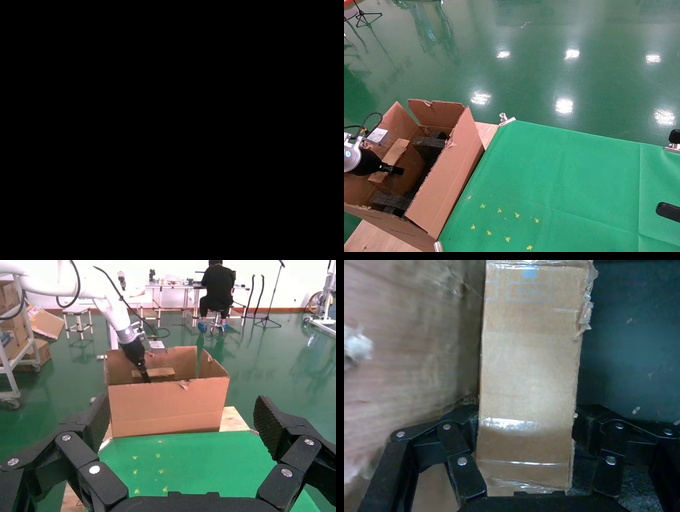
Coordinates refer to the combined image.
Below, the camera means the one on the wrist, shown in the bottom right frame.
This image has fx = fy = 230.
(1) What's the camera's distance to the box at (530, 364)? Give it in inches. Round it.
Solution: 5 inches from the camera.
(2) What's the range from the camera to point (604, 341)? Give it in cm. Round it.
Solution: 25 centimeters or so.
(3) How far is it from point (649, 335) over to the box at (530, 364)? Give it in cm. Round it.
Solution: ~17 centimeters
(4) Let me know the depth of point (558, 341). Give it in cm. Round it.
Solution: I'd estimate 13 centimeters.
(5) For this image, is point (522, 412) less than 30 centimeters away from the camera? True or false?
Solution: True.
